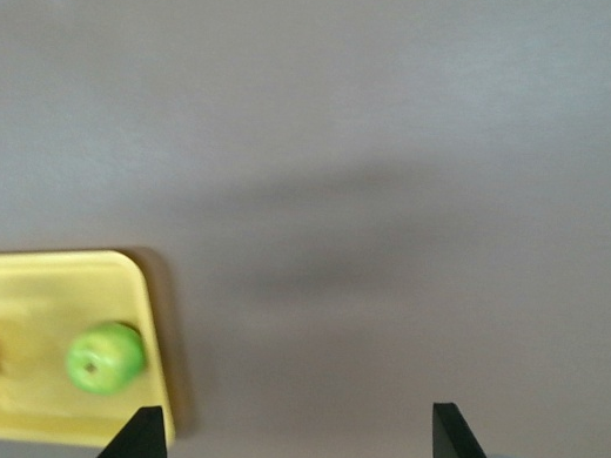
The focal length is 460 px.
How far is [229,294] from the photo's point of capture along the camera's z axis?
530mm

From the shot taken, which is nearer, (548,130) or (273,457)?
(548,130)

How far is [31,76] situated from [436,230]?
485 mm

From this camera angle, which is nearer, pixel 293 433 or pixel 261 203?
pixel 261 203

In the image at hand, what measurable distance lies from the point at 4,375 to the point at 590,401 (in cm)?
74.8

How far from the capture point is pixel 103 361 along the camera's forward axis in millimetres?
518

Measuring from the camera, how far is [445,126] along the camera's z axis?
1.397 ft

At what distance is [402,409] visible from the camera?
0.502 m

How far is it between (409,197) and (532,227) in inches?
4.75

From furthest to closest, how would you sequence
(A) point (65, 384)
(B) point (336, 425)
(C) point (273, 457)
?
(A) point (65, 384)
(C) point (273, 457)
(B) point (336, 425)

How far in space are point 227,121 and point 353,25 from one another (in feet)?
0.520

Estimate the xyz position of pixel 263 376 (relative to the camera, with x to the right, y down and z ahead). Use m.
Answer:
(-0.050, 0.177, 0.542)

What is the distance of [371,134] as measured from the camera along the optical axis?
44.7cm

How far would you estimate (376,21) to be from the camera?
1.390 feet

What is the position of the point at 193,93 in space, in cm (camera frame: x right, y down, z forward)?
(-11.7, -14.2, 48.9)

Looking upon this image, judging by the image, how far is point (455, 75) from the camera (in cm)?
41.4

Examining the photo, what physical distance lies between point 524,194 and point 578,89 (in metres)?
0.100

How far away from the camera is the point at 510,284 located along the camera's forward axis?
17.33 inches

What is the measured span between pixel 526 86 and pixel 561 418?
0.340m

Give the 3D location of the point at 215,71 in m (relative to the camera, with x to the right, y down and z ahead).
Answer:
(-0.091, -0.162, 0.477)

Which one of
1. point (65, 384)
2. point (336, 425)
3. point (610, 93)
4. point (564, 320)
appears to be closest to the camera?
point (610, 93)

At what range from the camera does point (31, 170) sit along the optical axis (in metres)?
0.567
